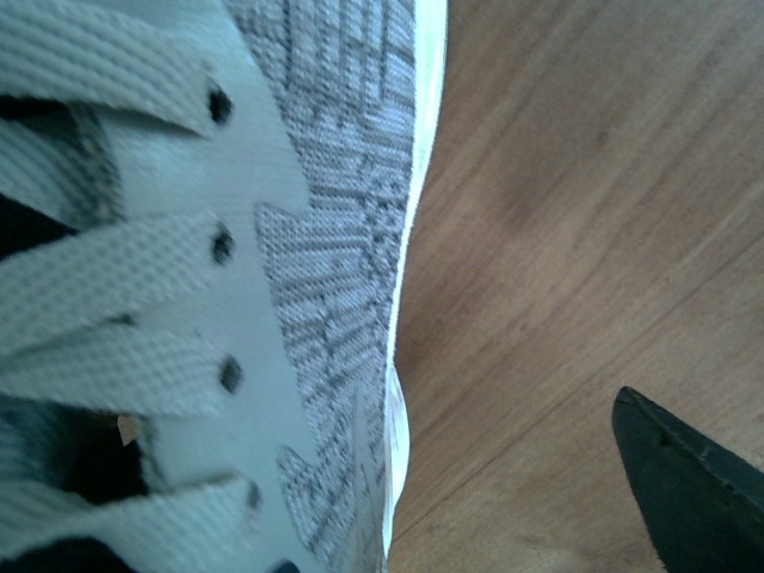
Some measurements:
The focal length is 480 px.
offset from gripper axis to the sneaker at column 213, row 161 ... left 3cm, up 6cm
